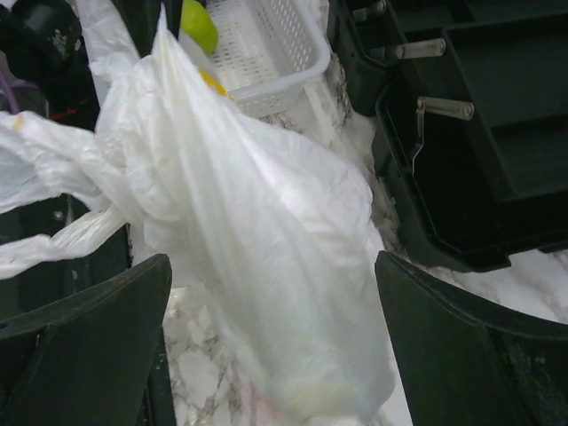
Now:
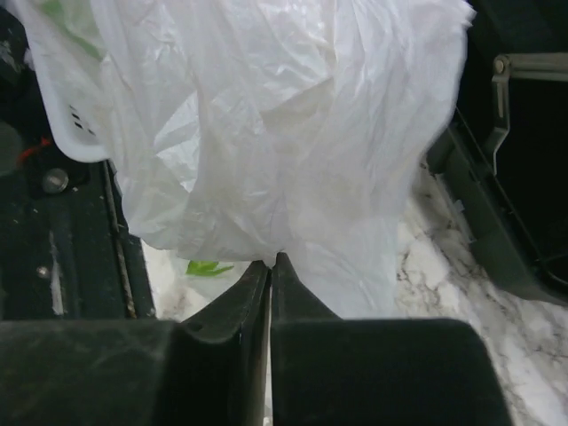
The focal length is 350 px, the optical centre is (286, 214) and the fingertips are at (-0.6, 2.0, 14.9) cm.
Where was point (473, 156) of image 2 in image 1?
[400, 160]
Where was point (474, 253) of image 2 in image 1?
[399, 235]
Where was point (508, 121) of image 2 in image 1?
[423, 139]
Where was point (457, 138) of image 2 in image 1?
[392, 147]
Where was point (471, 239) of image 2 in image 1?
[398, 225]
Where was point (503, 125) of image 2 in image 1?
[420, 142]
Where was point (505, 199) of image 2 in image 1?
[417, 190]
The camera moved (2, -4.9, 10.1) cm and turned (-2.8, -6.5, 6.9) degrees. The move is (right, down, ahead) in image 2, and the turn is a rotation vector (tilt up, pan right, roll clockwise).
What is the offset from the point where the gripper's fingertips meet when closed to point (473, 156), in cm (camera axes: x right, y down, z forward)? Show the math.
Same point in image 1: (400, 160)
Lens distortion: small
With the camera's turn undone = (400, 160) rotated by (2.8, 6.5, -6.9) degrees = (438, 123)
Shift in x = 438 - 473 = -35 px
Pixels from centre = 438 - 286 = 152 px
Depth = (focal length * move right - pixels from centre * move ahead) / shift = (350 * 2 - 152 * 10.1) / (-35) = (700 - 1535.2) / (-35) = -835.2 / (-35) = 23.9 cm
Right of the camera: about 12.9 cm
Down from the camera: about -4.0 cm
Offset = (right, down, depth) - fingertips = (12.9, -4.0, 23.9) - (-0.6, 2.0, 14.9) = (13.5, -6.0, 9.0) cm
Between the fingers? no
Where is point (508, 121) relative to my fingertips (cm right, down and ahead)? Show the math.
Same point in image 1: (423, 139)
Lens distortion: small
With the camera's turn undone = (423, 139) rotated by (2.8, 6.5, -6.9) degrees = (461, 97)
Shift in x = 461 - 508 = -47 px
Pixels from centre = 461 - 286 = 175 px
Depth = (focal length * move right - pixels from centre * move ahead) / shift = (350 * 2 - 175 * 10.1) / (-47) = (700 - 1767.5) / (-47) = -1067.5 / (-47) = 22.7 cm
Right of the camera: about 14.6 cm
Down from the camera: about -6.2 cm
Offset = (right, down, depth) - fingertips = (14.6, -6.2, 22.7) - (-0.6, 2.0, 14.9) = (15.2, -8.2, 7.8) cm
Between the fingers? no
